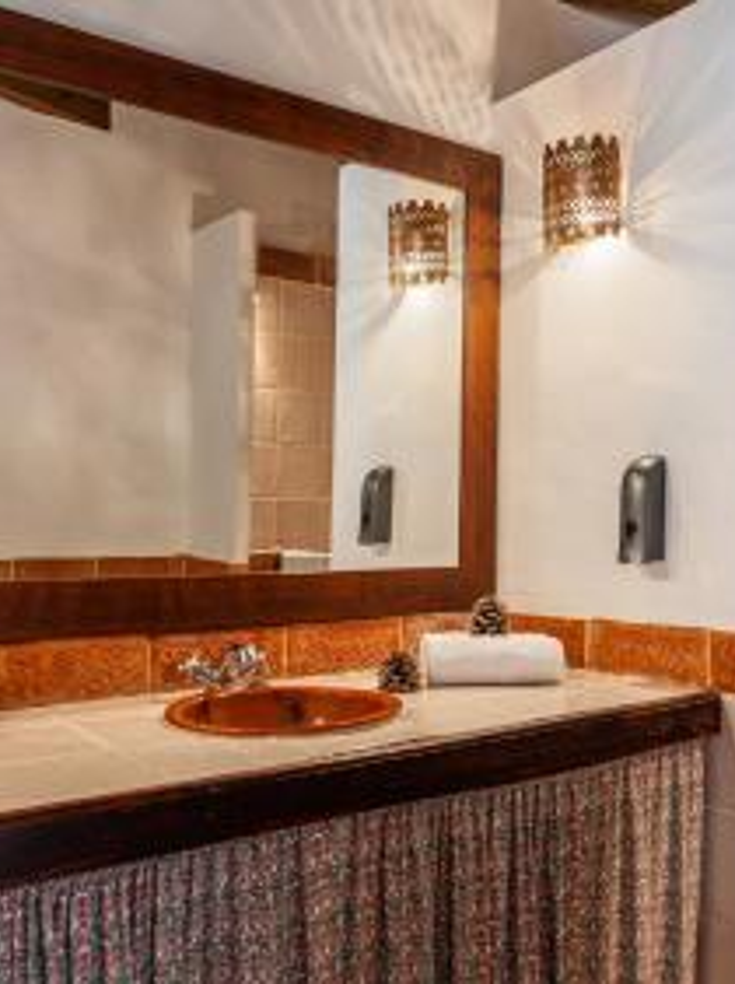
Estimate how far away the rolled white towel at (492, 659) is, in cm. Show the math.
Opposite edges: (417, 659), (565, 656)
Real size ≈ 26.5 cm
Size in pixels = √((565 - 417)² + (659 - 656)²) = 148 px
Focal length ≈ 990 px
Distance from the camera = focal length × real size / size in pixels = 990 × 26.5 / 148 = 177.3 cm
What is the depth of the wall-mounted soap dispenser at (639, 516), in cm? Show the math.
Opposite edges: (644, 455), (641, 564)
Real size ≈ 20.1 cm
Size in pixels = √((644 - 641)² + (564 - 455)²) = 109 px
Distance from the camera = focal length × real size / size in pixels = 990 × 20.1 / 109 = 182.6 cm
